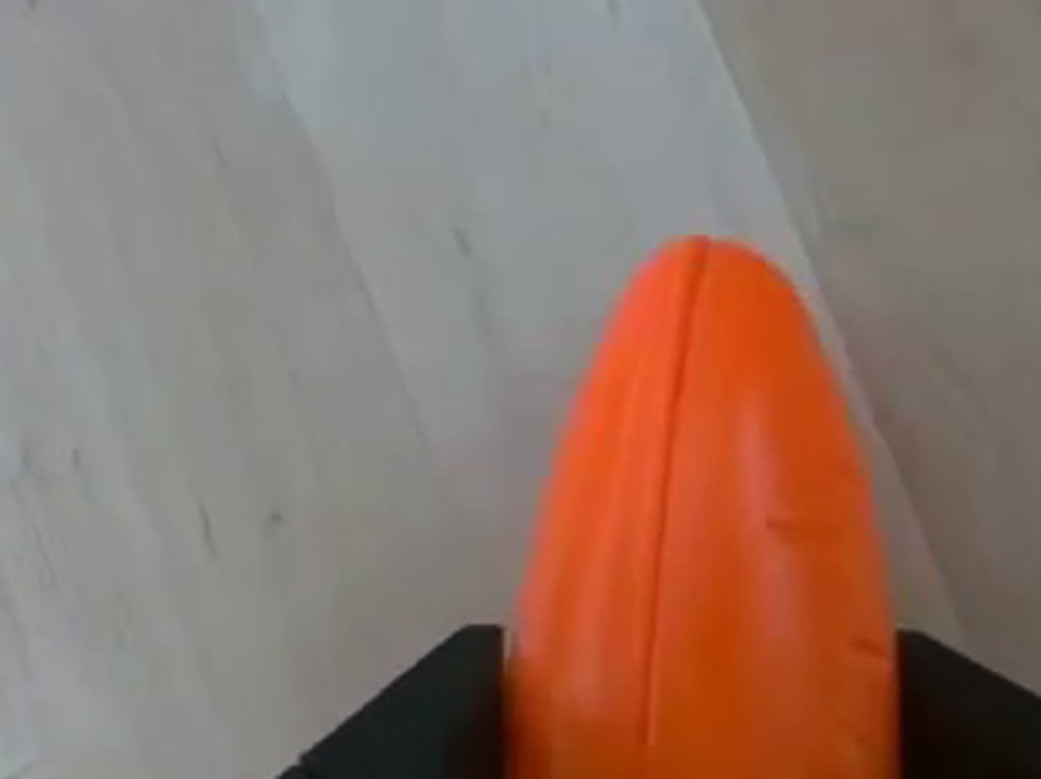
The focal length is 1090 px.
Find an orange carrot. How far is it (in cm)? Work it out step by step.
Location: (700, 626)
Edges: (505, 664), (894, 664)
Apparent size = 894 - 505 = 389 px
Actual size ≈ 3.4 cm
Distance from the camera = focal length × actual size / apparent size = 1090 × 3.4 / 389 = 9.5 cm
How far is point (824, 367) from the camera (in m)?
0.10
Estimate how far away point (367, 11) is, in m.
0.12
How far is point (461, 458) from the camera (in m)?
0.12
